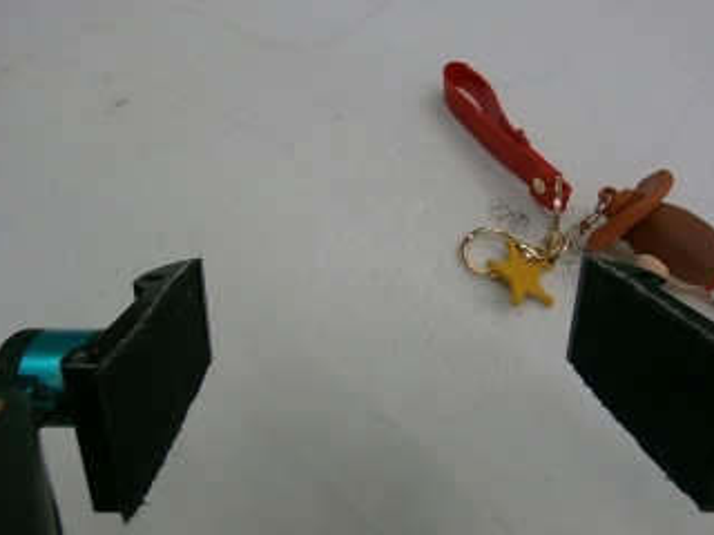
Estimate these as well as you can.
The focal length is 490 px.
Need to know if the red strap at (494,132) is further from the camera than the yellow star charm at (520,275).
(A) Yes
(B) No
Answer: A
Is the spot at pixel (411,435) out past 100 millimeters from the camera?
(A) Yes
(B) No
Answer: A
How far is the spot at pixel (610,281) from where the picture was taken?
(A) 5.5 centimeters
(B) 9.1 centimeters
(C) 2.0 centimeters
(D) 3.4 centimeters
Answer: B
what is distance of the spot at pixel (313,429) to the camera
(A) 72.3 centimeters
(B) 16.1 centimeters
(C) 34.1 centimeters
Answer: B
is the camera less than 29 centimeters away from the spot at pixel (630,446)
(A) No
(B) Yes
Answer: B
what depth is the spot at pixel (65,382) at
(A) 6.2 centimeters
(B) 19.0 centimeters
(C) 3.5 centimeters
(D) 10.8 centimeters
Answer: A
